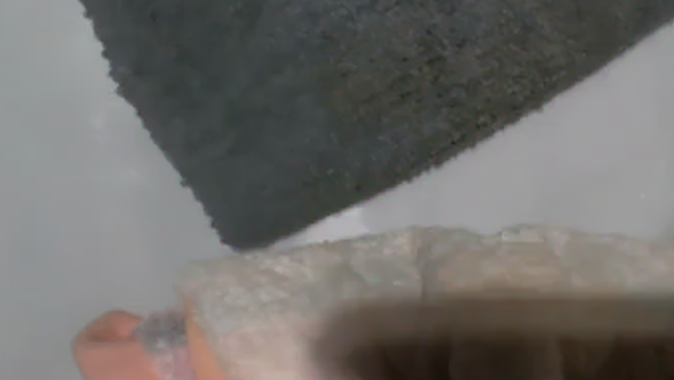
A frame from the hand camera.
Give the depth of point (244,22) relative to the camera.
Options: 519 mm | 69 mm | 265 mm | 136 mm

265 mm

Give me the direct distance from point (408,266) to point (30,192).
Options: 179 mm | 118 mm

179 mm

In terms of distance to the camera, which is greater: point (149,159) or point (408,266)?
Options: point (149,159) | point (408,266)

point (149,159)

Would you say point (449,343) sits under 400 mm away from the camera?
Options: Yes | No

Yes

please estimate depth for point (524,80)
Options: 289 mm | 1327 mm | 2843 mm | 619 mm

289 mm

